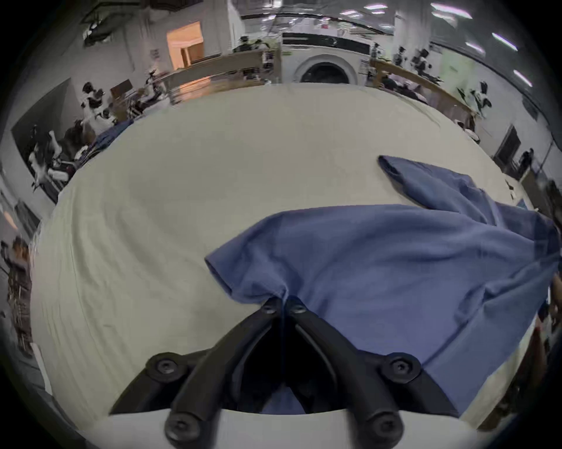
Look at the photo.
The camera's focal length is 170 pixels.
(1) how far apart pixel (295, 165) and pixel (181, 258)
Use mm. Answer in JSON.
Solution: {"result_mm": 158}
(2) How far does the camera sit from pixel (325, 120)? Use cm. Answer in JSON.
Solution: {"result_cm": 26.3}
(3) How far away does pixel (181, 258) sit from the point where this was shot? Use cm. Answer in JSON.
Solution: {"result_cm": 13.1}
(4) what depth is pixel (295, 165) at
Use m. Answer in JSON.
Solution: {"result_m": 0.189}
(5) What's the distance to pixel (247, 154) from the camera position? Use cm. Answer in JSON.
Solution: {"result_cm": 20.5}
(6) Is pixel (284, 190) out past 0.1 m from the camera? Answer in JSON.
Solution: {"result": true}
